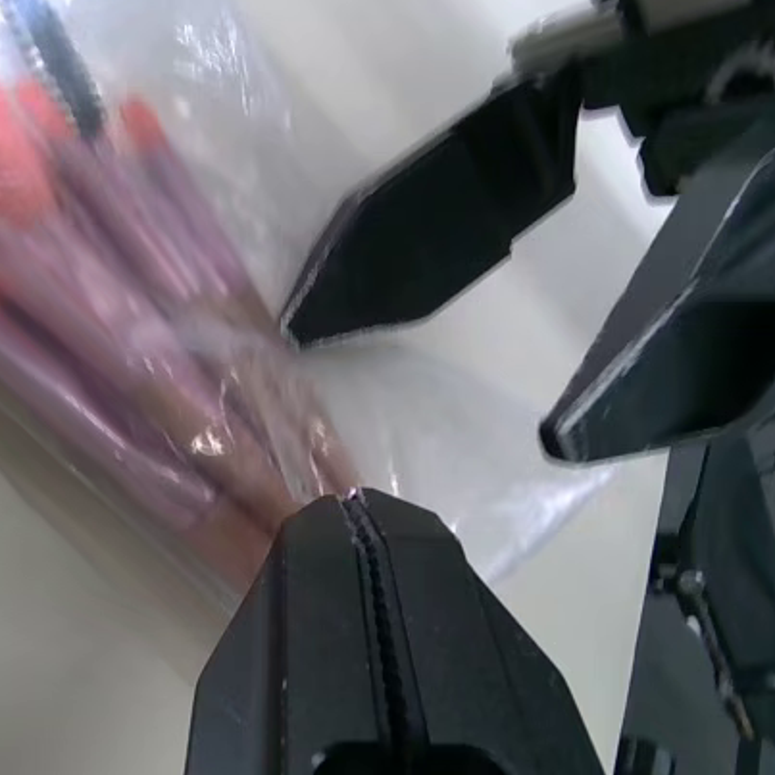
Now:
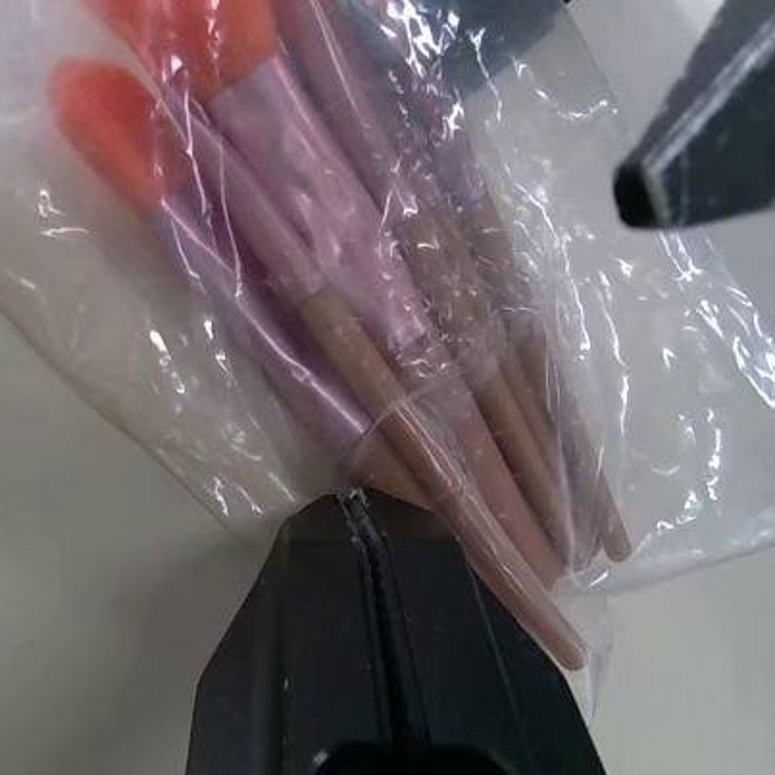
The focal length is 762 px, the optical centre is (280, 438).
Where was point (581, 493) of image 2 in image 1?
hidden
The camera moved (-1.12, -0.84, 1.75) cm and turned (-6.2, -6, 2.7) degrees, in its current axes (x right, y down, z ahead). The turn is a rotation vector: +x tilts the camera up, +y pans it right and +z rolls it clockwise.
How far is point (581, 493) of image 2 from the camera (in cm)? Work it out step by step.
Match in image 1: hidden, so can't triangulate
Depth by eye ≈ 11.0 cm
